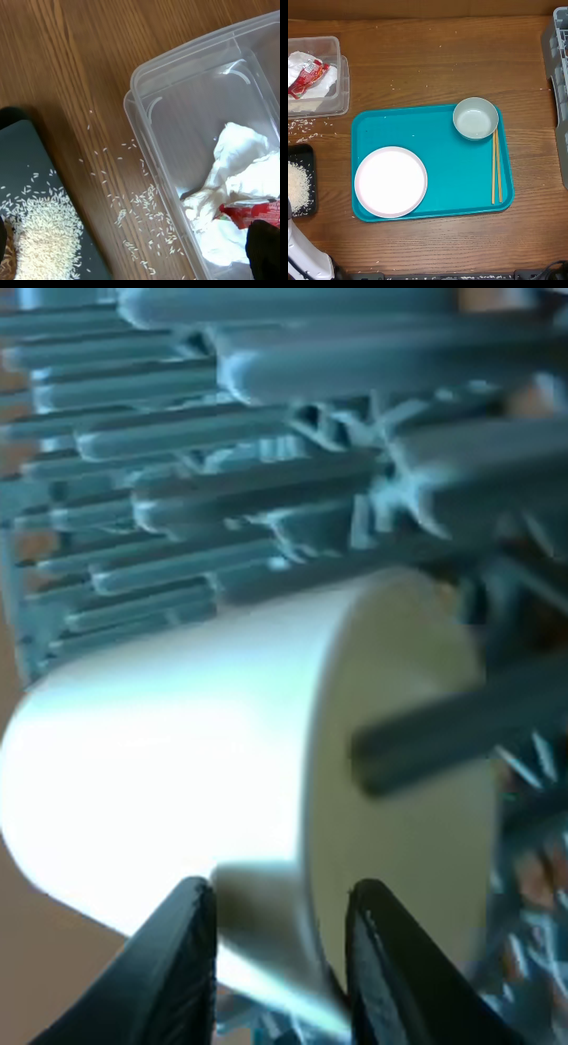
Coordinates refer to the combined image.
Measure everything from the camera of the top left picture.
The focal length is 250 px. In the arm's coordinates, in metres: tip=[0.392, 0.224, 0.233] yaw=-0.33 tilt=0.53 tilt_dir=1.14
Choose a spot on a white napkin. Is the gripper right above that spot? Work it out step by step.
White napkin: pixel (251, 171)
Going straight down, the gripper lands at: (116, 180)
Error right in the picture ≈ 0.158 m
Error up in the picture ≈ 0.015 m
Picture right, in the arm's axes = (cos(yaw), sin(yaw)) = (cos(-0.33), sin(-0.33)) = (0.946, -0.324)
Picture up, in the arm's axes = (-sin(yaw), cos(yaw)) = (0.324, 0.946)
Move = error right × picture right + error up × picture up = 0.158 × (0.946, -0.324) + 0.015 × (0.324, 0.946) = (0.154, -0.037) m
Target = tip + move = (0.392, 0.224) + (0.154, -0.037) = (0.546, 0.187) m
Length of the move = √(0.154² + (-0.037)²) = 0.158 m
Lined up (within 0.02 m)? 0.158 ≥ 0.02, so no
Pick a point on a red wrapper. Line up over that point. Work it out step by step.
Red wrapper: pixel (270, 214)
Going straight down, the gripper lands at: (116, 180)
Error right in the picture ≈ 0.179 m
Error up in the picture ≈ -0.034 m
Picture right, in the arm's axes = (cos(yaw), sin(yaw)) = (cos(-0.33), sin(-0.33)) = (0.946, -0.324)
Picture up, in the arm's axes = (-sin(yaw), cos(yaw)) = (0.324, 0.946)
Move = error right × picture right + error up × picture up = 0.179 × (0.946, -0.324) + (-0.034) × (0.324, 0.946) = (0.158, -0.090) m
Target = tip + move = (0.392, 0.224) + (0.158, -0.090) = (0.550, 0.134) m
Length of the move = √(0.158² + (-0.090)²) = 0.182 m
Lined up already (within 0.02 m)? 0.182 ≥ 0.02, so no
